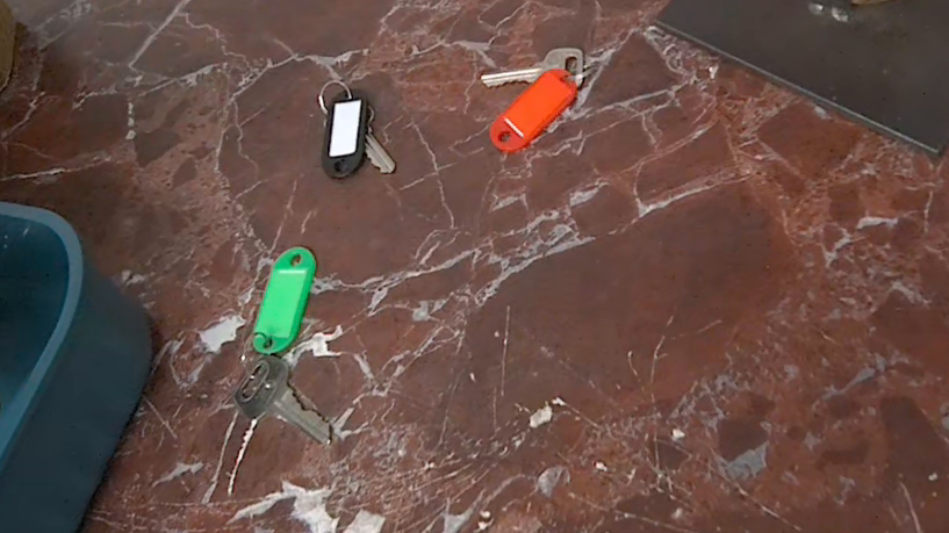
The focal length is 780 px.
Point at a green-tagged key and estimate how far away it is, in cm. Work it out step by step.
Location: (292, 273)
Edge pixels: (270, 354), (298, 247)
Size in the image = sqrt((298 - 270)**2 + (354 - 247)**2) = 111 px
Physical size ~ 4.8 cm
Distance from the camera = focal length * physical size / size in the image = 780 * 4.8 / 111 = 33.7 cm
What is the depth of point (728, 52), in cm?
36.8
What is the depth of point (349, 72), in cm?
42.7
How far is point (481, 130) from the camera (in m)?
0.383
